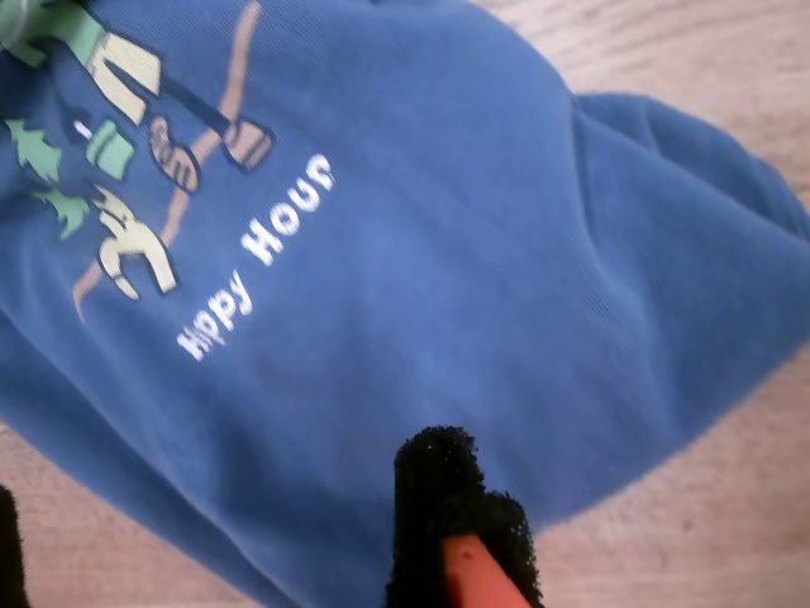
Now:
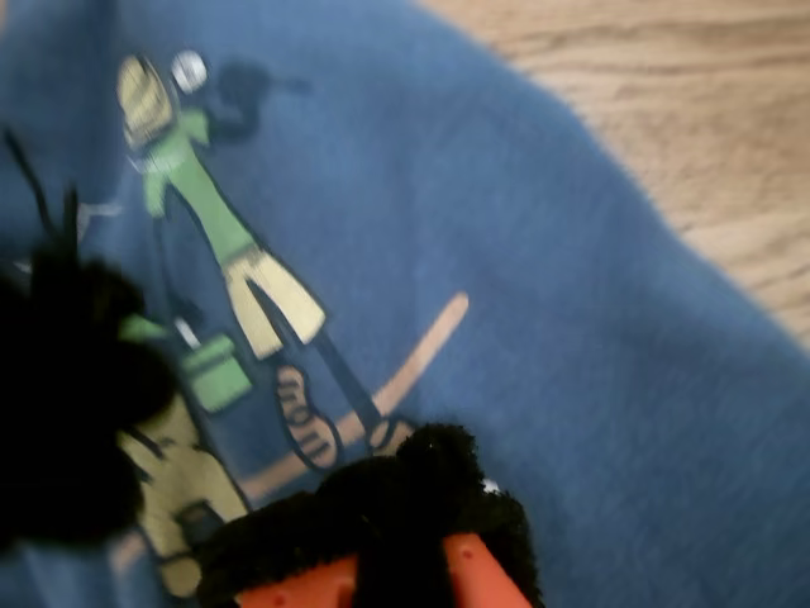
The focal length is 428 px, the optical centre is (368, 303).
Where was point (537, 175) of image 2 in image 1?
out of view
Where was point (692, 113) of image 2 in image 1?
out of view
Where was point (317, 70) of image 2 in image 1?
out of view
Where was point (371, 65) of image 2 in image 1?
out of view
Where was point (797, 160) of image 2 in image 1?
out of view
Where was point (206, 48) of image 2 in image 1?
out of view
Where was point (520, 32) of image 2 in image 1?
out of view
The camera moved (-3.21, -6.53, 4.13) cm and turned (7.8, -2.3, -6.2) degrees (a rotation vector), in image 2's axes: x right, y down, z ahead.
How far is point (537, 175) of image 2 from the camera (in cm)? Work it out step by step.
Same point in image 1: out of view, so can't triangulate
Estimated depth ≈ 13.3 cm
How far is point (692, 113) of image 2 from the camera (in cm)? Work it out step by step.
Same point in image 1: out of view, so can't triangulate
Estimated depth ≈ 13.5 cm
